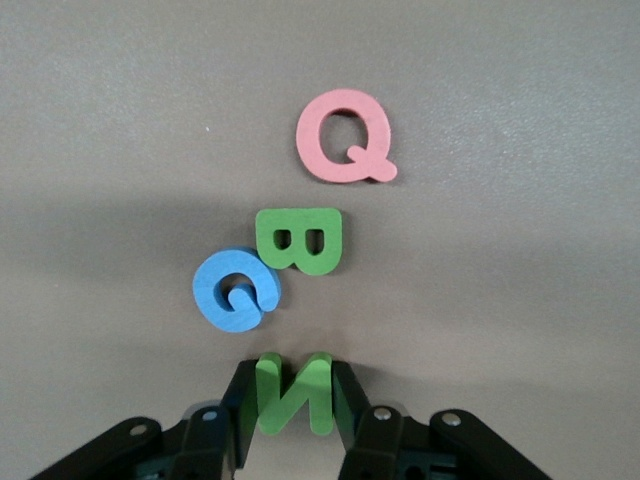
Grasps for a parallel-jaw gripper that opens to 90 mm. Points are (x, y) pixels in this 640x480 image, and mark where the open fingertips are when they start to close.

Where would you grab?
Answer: [[269, 141], [424, 140]]

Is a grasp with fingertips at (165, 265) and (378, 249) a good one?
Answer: Yes

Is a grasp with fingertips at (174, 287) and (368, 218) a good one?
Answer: Yes

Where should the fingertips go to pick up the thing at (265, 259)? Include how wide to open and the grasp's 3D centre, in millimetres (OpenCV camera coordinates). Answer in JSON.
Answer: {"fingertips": [[166, 287], [380, 225]], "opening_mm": 86, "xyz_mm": [-20, 6, 147]}

